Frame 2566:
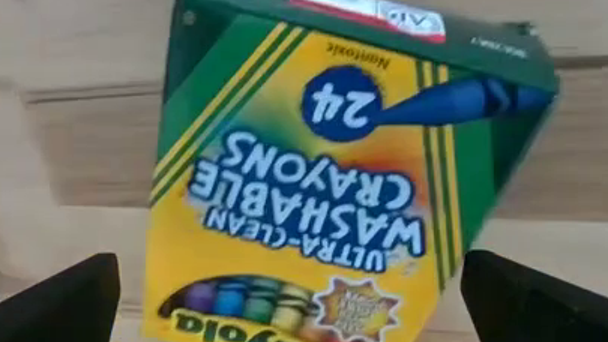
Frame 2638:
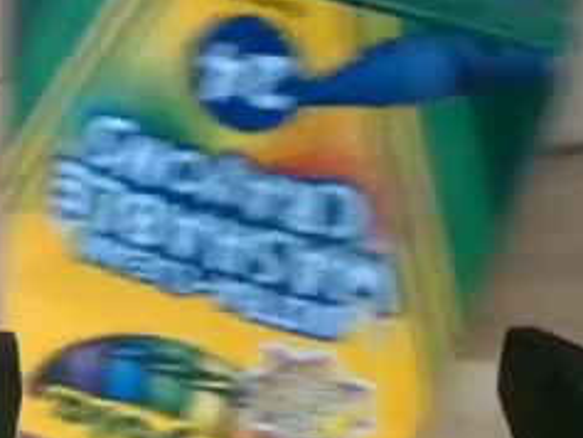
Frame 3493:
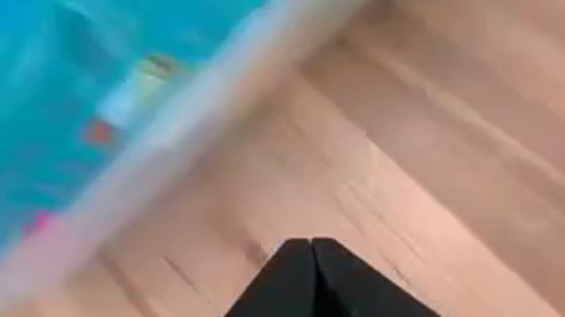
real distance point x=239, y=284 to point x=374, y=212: 1.8 in.
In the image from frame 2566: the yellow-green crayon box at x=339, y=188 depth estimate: 3.9 in.
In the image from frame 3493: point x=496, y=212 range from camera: 5.3 in.
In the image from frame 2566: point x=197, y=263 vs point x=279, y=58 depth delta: 1.0 in.
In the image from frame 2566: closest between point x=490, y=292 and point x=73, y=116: Point x=490, y=292.
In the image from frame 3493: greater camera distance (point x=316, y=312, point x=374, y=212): Point x=374, y=212.
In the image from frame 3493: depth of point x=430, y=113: 5.6 in.
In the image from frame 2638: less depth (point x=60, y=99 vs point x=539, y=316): Point x=60, y=99.
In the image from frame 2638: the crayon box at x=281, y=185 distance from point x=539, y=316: 2.2 in.
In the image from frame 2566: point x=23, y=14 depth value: 4.6 in.
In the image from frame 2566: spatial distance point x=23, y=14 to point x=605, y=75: 5.4 in.
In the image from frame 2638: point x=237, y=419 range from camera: 5.0 in.
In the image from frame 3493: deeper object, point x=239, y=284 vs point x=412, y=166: Point x=239, y=284.
